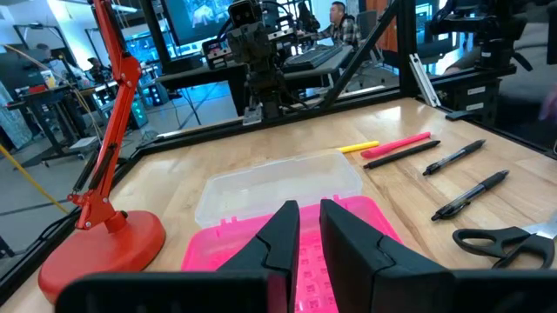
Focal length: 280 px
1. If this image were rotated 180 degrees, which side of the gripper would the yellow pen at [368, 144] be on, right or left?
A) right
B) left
B
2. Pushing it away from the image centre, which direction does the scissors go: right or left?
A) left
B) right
B
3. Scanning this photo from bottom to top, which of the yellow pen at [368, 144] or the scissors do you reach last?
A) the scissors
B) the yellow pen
B
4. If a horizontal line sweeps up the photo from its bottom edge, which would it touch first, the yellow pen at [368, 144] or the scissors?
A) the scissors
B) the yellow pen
A
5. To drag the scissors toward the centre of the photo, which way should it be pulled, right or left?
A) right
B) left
B
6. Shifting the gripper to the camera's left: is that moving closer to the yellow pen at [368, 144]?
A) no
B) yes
A
